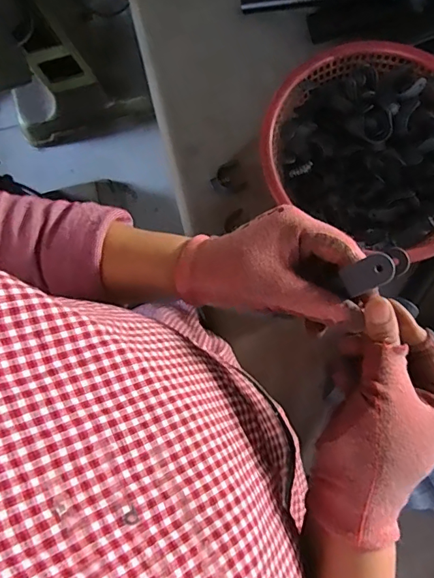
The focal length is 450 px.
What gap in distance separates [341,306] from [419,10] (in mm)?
555

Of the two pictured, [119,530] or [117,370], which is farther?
[117,370]

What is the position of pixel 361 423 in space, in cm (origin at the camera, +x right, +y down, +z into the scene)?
(8.5, 7.7, 25.6)

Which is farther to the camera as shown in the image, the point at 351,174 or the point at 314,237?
the point at 351,174

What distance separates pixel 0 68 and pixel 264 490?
0.873 meters

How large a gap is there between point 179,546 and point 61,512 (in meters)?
0.050

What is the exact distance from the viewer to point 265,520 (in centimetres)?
24.0

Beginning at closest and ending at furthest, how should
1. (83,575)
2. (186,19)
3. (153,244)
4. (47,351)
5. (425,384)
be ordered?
(83,575) < (47,351) < (425,384) < (153,244) < (186,19)

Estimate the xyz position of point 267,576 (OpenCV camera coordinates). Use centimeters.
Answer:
(2.6, 13.3, 21.9)

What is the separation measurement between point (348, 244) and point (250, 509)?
0.162 metres

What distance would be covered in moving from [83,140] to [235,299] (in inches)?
56.12

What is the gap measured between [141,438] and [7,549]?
0.202 feet

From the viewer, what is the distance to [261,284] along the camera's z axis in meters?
0.288

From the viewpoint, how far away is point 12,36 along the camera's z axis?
1.122 metres

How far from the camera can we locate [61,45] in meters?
1.230

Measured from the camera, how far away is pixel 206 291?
0.305 m

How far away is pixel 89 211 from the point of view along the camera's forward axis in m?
0.347

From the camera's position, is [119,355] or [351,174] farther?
[351,174]

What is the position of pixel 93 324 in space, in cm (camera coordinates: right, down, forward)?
(-5.9, 1.6, 23.4)

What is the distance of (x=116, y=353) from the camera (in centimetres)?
23.4

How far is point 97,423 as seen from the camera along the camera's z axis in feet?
0.695

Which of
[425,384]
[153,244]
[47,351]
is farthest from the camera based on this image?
[153,244]

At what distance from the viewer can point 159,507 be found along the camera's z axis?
205mm
